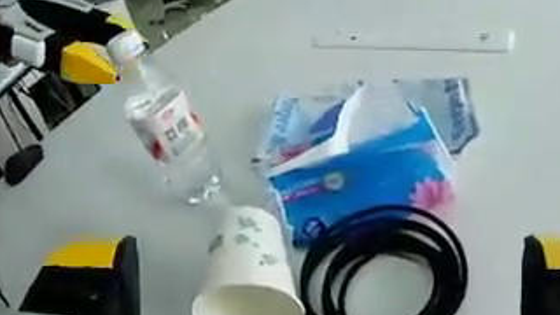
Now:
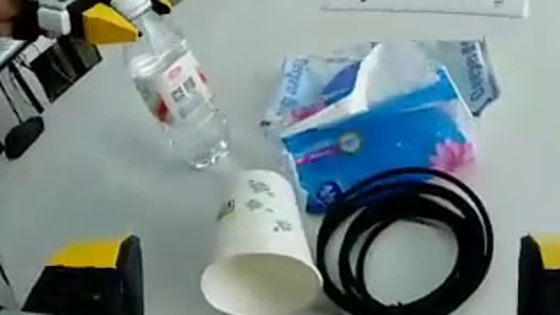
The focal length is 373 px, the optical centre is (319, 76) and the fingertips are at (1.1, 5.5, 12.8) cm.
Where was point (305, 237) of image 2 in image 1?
[289, 270]
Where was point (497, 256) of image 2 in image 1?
[471, 288]
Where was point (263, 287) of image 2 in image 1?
out of view
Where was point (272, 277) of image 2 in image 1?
[258, 307]
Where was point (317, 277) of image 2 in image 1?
[300, 307]
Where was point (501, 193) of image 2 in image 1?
[478, 227]
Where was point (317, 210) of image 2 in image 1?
[302, 245]
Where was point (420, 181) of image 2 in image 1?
[400, 217]
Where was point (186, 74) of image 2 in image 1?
[178, 115]
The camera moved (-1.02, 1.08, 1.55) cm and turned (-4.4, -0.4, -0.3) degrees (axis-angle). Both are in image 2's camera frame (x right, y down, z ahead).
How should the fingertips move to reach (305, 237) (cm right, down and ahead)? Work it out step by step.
Same point in image 1: (289, 270)
Lens distortion: too large to triangulate
Depth by eye ≈ 21.7 cm
Right of the camera ≈ -0.9 cm
Down from the camera ≈ 10.0 cm
Offset = (right, down, depth) − fingertips = (-0.9, 10.0, 21.7) − (1.1, 5.5, 12.8) = (-2.0, 4.5, 8.9) cm
Between the fingers? no
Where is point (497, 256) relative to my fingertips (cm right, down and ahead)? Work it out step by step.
Same point in image 1: (471, 288)
Lens distortion: too large to triangulate
Depth by eye ≈ 19.8 cm
Right of the camera ≈ 11.4 cm
Down from the camera ≈ 11.5 cm
Offset = (right, down, depth) − fingertips = (11.4, 11.5, 19.8) − (1.1, 5.5, 12.8) = (10.3, 6.0, 7.0) cm
Between the fingers? no
